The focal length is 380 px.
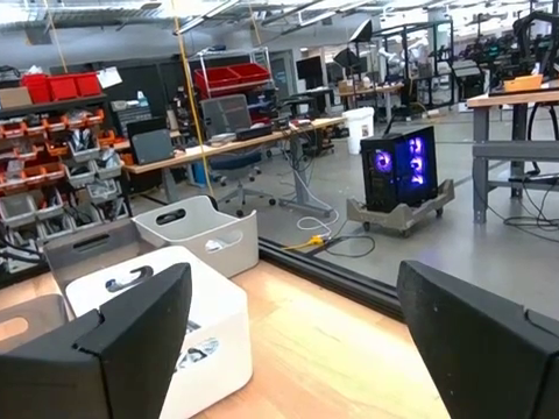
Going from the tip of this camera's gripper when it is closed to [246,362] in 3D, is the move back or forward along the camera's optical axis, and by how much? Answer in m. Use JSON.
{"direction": "forward", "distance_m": 0.209}

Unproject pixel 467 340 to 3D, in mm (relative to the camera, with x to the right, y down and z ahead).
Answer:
(38, 26, 78)

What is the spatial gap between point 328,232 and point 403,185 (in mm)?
555

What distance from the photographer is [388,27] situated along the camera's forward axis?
4381 millimetres

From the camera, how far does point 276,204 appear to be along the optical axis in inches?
129.26

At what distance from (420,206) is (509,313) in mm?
2486

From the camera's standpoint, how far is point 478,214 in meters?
2.378

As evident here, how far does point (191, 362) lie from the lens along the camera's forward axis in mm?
291

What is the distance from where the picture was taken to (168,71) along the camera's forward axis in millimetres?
3557

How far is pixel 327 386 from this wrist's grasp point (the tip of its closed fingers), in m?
0.248

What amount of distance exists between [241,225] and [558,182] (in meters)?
2.241

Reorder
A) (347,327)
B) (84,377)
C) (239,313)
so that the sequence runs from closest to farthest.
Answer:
(84,377) → (239,313) → (347,327)

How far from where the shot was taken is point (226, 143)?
2341mm

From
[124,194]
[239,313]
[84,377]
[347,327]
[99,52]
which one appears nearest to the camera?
[84,377]

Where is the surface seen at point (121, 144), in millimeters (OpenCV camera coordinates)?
(-898, -367, 2084)

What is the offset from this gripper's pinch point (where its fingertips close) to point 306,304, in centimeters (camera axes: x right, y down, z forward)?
(2.8, 9.2, 33.4)

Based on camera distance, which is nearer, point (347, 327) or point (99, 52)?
point (347, 327)

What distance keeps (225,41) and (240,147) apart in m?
2.578

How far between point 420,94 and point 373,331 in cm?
455.0

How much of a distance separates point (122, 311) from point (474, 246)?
90.36 inches

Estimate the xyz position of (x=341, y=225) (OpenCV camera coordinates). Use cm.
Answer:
(42.3, 10.8, 263.5)

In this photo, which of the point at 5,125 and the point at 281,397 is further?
the point at 5,125

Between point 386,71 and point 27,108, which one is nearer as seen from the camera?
point 27,108

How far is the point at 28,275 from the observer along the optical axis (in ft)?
2.158

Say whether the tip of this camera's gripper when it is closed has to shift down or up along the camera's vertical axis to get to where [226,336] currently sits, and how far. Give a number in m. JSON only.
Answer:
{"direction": "down", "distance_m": 0.083}

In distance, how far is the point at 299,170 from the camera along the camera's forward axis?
299.7 cm

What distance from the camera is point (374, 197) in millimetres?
2492
